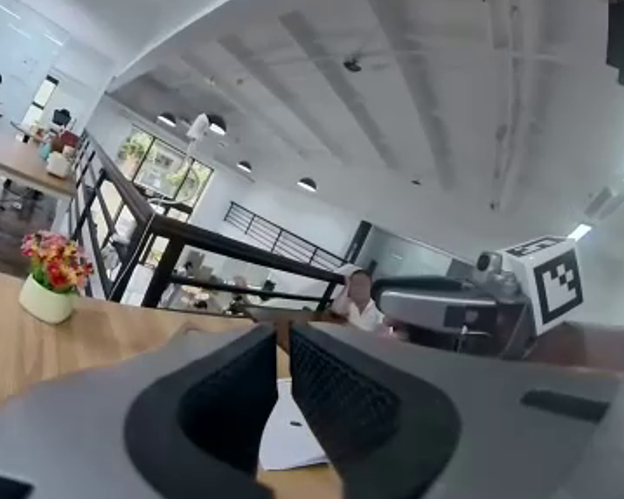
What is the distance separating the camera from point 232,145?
21.462 ft

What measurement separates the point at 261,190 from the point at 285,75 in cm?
353.2

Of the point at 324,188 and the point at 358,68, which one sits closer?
the point at 358,68

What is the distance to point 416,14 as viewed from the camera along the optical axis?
6.127 ft

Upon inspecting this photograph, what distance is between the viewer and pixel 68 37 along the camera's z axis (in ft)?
7.521

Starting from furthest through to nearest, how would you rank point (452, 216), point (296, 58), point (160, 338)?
point (452, 216)
point (296, 58)
point (160, 338)

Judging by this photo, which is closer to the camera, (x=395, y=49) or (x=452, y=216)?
(x=395, y=49)

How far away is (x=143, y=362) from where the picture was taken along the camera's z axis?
2.82 inches

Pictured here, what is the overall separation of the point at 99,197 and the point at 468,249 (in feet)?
21.575

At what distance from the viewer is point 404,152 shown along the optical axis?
4842mm

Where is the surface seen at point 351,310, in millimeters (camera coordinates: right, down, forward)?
(314, 481, 2106)

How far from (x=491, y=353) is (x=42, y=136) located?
384.3 centimetres

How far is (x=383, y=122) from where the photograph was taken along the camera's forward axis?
13.585 feet

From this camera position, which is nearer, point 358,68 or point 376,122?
point 358,68

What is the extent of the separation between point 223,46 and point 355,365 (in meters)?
4.900

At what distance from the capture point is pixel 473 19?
1622mm

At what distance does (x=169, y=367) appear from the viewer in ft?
0.232

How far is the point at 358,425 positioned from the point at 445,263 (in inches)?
277.31

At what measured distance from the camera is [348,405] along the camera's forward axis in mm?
83

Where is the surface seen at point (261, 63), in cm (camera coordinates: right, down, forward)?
(-80.8, -311.6, 364.1)

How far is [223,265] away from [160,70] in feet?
19.308

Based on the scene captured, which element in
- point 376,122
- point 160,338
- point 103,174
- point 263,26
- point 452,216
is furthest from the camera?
point 452,216

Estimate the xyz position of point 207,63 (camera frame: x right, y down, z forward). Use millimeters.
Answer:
(-1981, -3528, 3953)
